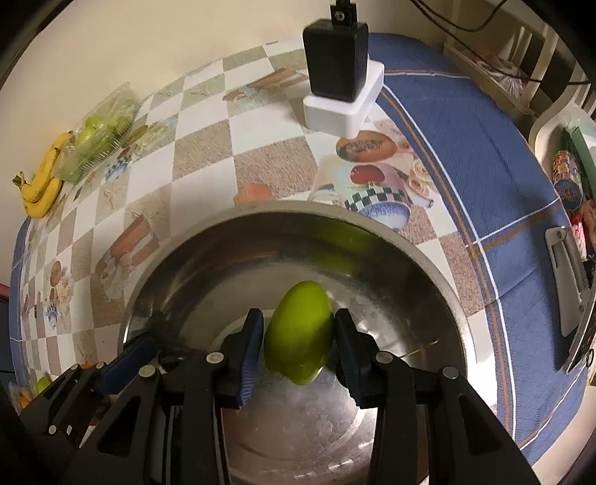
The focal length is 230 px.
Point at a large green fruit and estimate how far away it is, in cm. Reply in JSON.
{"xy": [298, 337], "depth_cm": 10.8}
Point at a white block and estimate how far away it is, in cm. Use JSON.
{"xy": [340, 118], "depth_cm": 15.9}
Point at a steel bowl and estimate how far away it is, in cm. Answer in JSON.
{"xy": [241, 260], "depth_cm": 15.2}
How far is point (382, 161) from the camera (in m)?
0.166
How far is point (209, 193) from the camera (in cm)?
18.0
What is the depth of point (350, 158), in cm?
17.0
